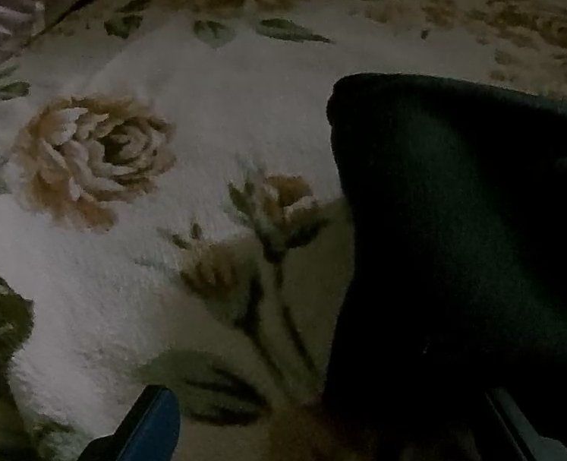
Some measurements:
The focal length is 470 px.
Comparing the spot at column 259, row 285 with the spot at column 74, row 354, the nearer to the camera is the spot at column 74, row 354.
Comparing the spot at column 250, row 264 with the spot at column 324, row 433, the nearer to the camera is the spot at column 324, row 433.
Comparing the spot at column 115, row 15 with the spot at column 7, row 393, the nearer to the camera is the spot at column 7, row 393.
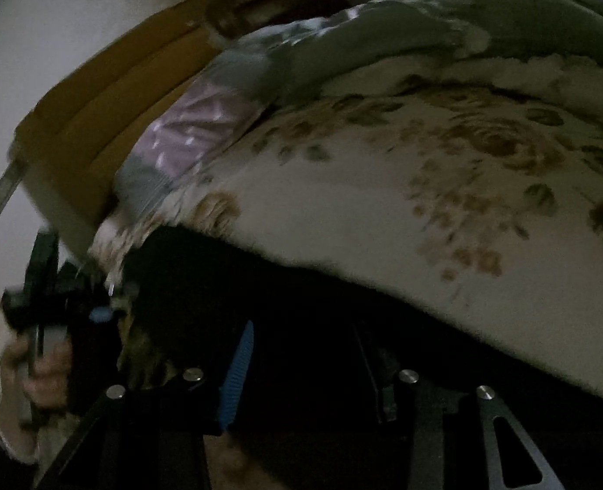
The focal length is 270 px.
Comparing the spot at column 170, row 113 with the spot at column 457, row 138, the nearer to the camera is the spot at column 457, row 138.
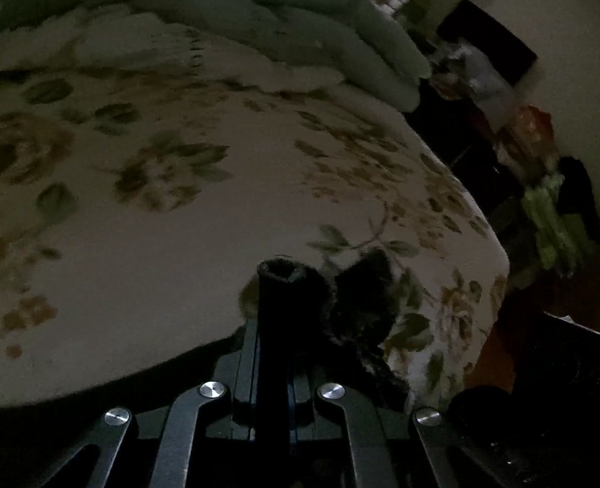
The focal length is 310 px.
Comparing the spot at column 86, row 285 with the spot at column 77, row 63, the nearer to the camera is the spot at column 86, row 285.
